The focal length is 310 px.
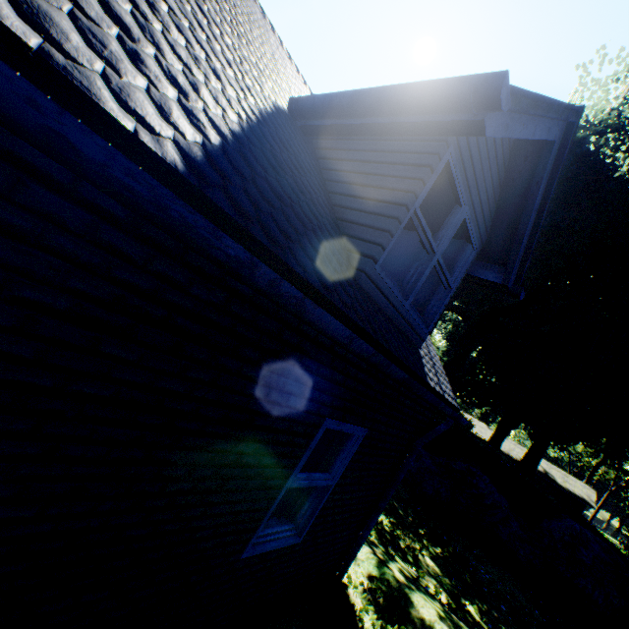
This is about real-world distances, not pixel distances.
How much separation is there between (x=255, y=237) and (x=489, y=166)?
12.2 feet

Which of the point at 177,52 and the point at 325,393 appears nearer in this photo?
the point at 177,52

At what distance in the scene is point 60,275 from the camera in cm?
131

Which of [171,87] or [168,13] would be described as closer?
[171,87]

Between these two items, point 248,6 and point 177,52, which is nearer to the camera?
point 177,52

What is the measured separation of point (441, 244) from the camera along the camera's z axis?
384 cm

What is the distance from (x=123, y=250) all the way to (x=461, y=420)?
547cm

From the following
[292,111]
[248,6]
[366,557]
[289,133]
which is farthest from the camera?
[366,557]

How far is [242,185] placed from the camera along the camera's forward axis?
1.68 meters

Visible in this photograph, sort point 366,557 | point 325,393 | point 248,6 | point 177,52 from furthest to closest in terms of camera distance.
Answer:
1. point 366,557
2. point 248,6
3. point 325,393
4. point 177,52

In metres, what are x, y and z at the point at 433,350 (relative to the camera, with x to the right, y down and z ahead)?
(2.35, 0.71, 6.19)

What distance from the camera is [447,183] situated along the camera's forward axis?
15.4ft

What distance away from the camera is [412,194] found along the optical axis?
10.1 ft

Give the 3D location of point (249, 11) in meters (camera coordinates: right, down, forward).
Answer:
(-0.96, -4.45, 4.61)

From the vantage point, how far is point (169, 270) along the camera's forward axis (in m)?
1.60

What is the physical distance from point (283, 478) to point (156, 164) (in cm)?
288

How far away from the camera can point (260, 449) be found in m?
2.66

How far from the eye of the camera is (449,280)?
4391mm

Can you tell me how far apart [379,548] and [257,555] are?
15.1 feet

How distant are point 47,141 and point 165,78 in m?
0.88

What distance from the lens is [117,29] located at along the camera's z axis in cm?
128

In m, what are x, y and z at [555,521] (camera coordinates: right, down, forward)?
(10.60, 9.09, 13.82)

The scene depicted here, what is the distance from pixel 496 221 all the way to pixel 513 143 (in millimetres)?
988
